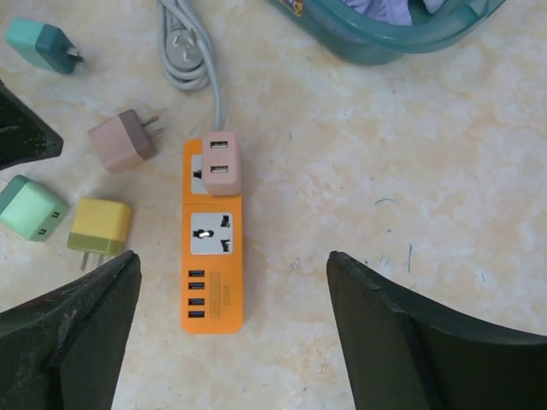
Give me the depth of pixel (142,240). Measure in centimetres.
Close to 31.9 centimetres.
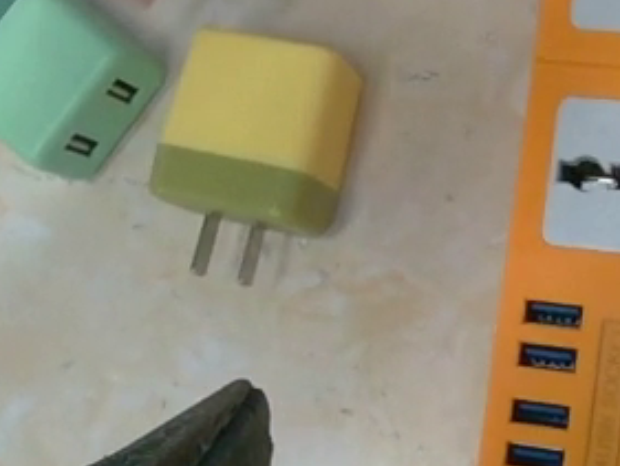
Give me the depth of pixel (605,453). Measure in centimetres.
Close to 19.2 centimetres.
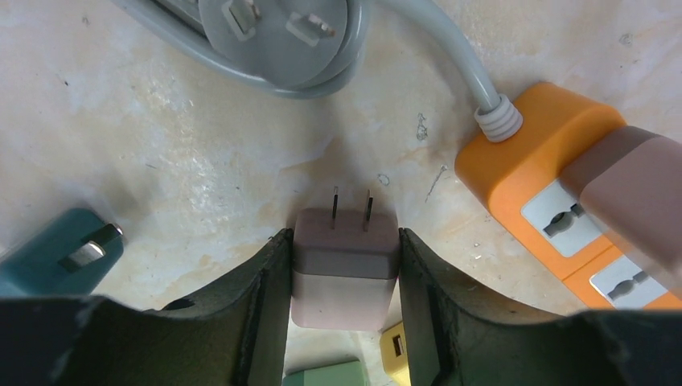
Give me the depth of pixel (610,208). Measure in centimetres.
Close to 9.1 centimetres.
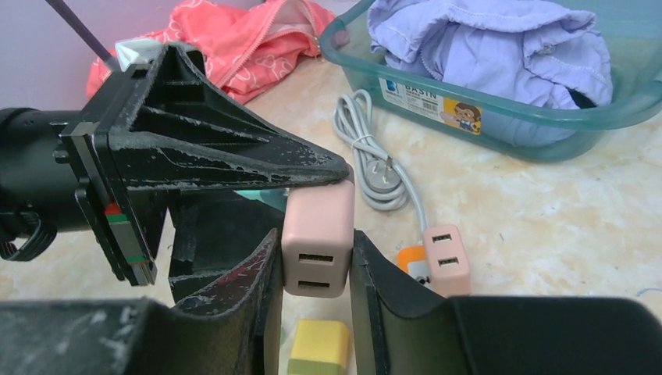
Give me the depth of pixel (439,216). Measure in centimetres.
Close to 33.1 centimetres.
